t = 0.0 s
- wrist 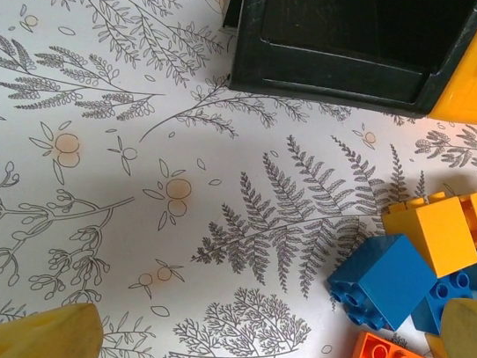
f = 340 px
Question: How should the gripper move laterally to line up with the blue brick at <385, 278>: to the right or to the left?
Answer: Right

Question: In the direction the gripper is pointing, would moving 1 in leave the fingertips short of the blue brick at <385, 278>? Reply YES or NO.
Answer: YES

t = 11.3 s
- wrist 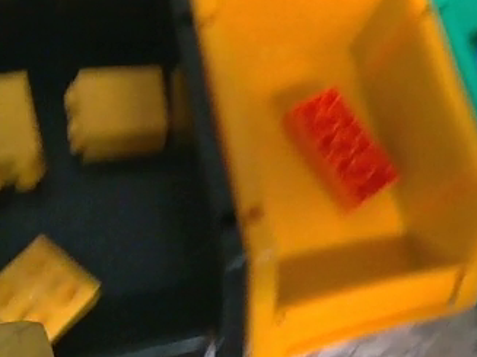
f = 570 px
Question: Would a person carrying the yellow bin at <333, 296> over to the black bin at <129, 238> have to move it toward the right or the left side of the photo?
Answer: Left

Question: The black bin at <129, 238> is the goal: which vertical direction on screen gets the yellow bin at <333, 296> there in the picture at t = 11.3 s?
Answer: Up

